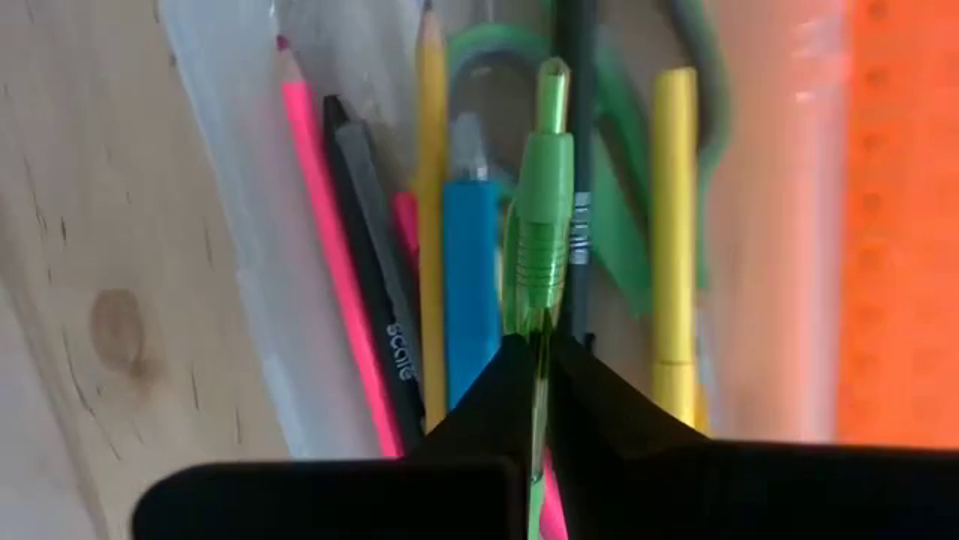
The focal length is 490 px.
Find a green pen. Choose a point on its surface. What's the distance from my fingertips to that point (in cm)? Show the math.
Where the fingertips would meet: at (537, 354), depth ≈ 10.9 cm
Green pen: at (541, 210), depth ≈ 9.7 cm
Forward = object depth − fingertip depth = 9.7 − 10.9 = -1.2 cm
Right of the fingertips ≈ 0.0 cm
Down from the fingertips ≈ -3.1 cm
Total distance = √(forward² + right² + down²) = √((-1.2)² + 0.0² + (-3.1)²) = 3.3 cm
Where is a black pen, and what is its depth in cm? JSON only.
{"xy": [397, 369], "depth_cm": 14.2}
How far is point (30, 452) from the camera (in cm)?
16.2
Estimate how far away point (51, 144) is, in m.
0.136
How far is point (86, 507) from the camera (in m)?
0.169
